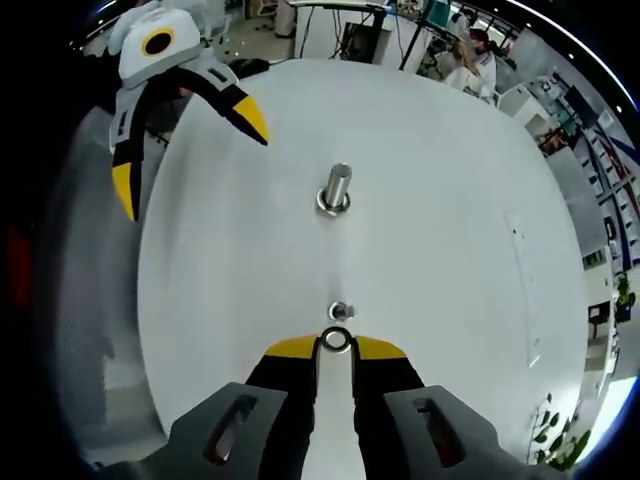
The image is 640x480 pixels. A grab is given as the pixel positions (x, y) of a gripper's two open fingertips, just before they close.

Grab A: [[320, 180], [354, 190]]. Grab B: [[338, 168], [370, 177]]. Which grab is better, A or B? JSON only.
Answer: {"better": "A", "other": "misses"}

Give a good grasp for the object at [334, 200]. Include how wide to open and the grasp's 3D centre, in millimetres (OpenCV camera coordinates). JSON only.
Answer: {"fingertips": [[316, 185], [355, 197]], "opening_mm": 40, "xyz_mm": [8, -53, 203]}

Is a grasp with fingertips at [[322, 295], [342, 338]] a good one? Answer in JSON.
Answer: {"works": false, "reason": "slips"}

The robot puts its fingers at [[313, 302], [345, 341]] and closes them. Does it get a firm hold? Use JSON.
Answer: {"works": false, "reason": "misses"}

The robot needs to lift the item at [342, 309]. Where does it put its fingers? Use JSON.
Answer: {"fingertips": [[322, 309], [360, 314]]}

